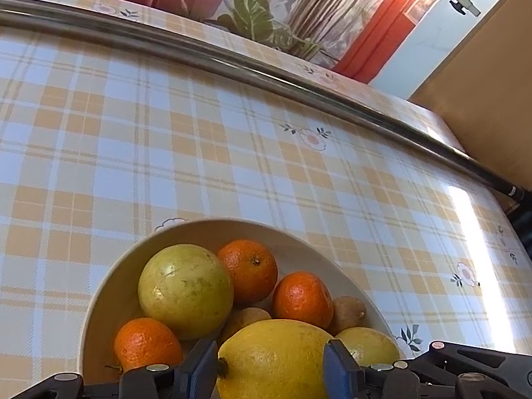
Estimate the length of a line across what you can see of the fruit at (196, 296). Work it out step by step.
Real span ~ 4.7 cm
Edge pixels: (147, 262), (226, 317)
Span in the image = sqrt((226 - 147)**2 + (317 - 262)**2) = 96 px
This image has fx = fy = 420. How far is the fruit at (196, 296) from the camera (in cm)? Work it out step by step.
Depth = focal length * real span / span in the image = 420 * 4.7 / 96 = 20.6 cm
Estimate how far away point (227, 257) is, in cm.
23.3
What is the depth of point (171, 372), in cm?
10.6
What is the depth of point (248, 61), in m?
0.39
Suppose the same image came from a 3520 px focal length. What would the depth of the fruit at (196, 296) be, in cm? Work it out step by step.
Depth = focal length * real span / span in the image = 3520 * 4.7 / 96 = 172.3 cm
